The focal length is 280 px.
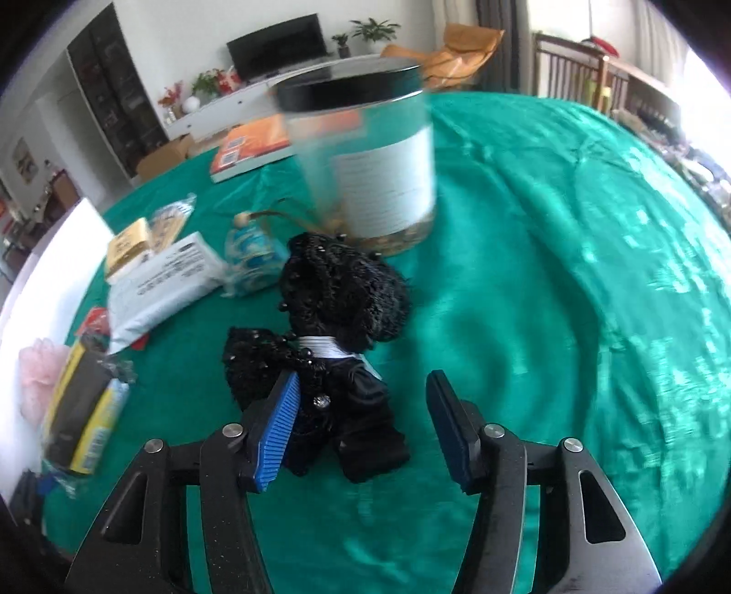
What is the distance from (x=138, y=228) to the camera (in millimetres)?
208

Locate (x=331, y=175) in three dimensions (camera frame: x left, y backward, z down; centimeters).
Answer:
(1.6, -13.5, -6.5)

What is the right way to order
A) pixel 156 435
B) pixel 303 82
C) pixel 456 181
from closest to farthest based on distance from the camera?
pixel 303 82 < pixel 156 435 < pixel 456 181

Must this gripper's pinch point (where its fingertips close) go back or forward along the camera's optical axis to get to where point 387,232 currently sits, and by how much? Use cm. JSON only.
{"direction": "forward", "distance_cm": 3.0}

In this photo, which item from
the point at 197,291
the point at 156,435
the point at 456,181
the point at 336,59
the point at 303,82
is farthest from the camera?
the point at 336,59

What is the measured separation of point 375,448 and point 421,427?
2.7 centimetres

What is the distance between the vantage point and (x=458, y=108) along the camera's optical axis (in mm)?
333

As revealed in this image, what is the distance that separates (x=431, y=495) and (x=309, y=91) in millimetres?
185

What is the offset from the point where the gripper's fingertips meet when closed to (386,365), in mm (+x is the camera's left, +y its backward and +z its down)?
(-11, -11, -4)

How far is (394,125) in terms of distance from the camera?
0.354 feet

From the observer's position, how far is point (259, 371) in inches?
4.66

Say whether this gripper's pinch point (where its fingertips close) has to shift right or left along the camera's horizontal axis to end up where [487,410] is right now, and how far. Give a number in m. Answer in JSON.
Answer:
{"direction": "right", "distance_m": 0.058}

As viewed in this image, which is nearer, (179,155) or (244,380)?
(244,380)

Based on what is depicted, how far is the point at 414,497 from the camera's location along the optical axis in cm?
10.1

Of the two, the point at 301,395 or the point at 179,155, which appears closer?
the point at 301,395

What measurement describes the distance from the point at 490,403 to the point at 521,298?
66 millimetres

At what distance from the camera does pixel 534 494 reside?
0.088 m

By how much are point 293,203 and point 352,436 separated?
20.3 cm

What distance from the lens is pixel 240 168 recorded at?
29.5cm

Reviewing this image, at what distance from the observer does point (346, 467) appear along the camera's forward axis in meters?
0.101

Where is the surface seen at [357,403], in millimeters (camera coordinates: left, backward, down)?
(2, -105, 39)

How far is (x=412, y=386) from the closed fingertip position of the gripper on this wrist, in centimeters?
2.4

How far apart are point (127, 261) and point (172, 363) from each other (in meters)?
0.108

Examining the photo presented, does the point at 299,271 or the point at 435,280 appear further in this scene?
the point at 435,280

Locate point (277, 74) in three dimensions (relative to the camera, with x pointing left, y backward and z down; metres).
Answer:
(0.786, -1.892, -2.098)

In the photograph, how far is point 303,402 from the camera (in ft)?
0.361

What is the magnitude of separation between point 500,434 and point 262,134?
405mm
